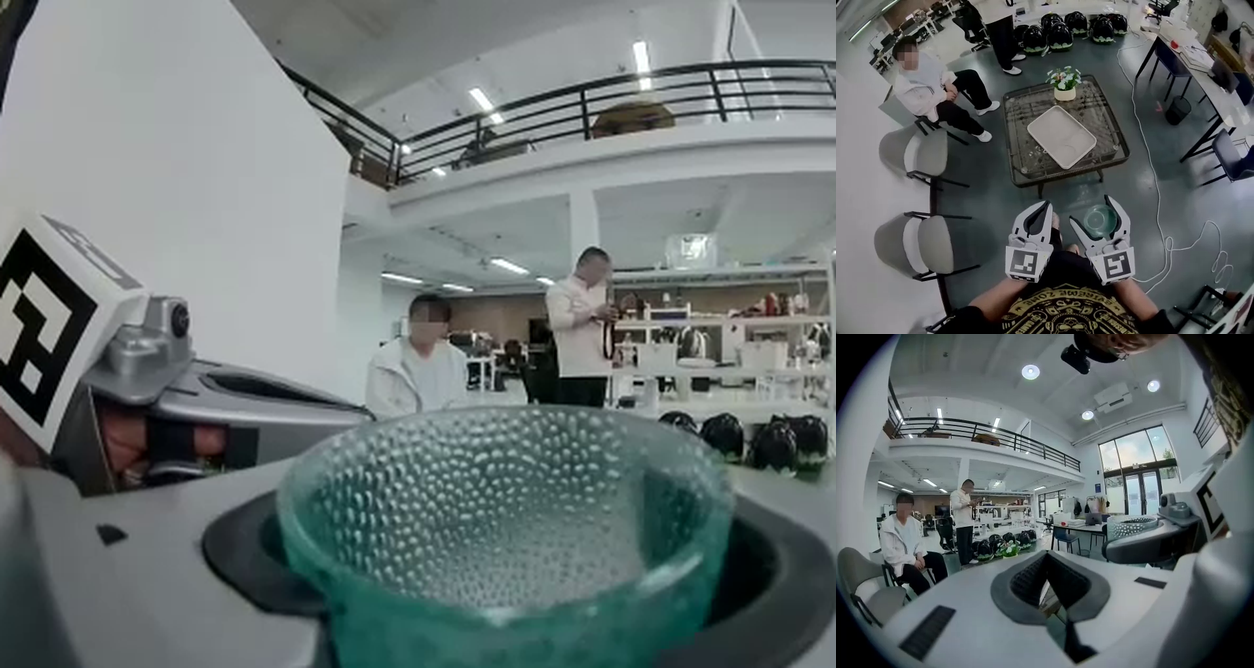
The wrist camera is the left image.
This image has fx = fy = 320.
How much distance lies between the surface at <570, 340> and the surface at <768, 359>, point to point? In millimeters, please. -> 1686 millimeters.
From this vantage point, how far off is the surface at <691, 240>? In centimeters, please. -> 191.5 centimeters.
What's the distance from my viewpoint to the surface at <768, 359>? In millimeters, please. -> 1480 millimeters.
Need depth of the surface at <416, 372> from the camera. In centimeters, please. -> 155.2 centimeters.
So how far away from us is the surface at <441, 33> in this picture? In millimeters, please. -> 3418 millimeters.
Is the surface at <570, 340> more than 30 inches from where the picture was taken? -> Yes.
